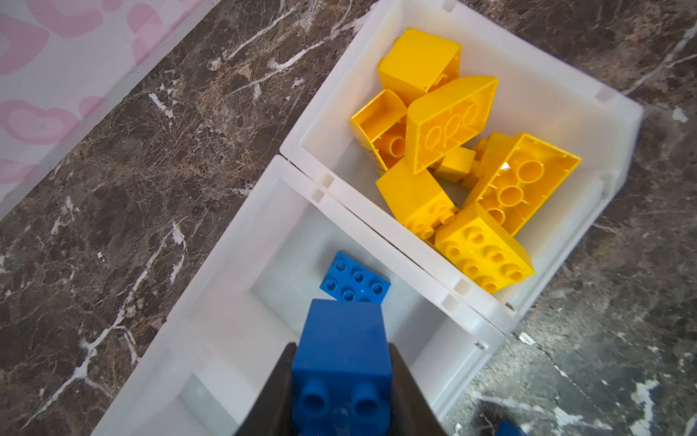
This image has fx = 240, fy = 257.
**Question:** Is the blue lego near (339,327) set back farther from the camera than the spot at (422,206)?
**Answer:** no

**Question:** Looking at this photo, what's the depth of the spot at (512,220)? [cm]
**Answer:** 15.4 cm

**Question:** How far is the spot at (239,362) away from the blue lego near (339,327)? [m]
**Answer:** 0.090 m

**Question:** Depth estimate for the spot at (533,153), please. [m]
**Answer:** 0.137 m

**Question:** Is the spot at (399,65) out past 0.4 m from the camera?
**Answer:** no

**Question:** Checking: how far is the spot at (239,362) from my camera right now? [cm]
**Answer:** 14.8 cm

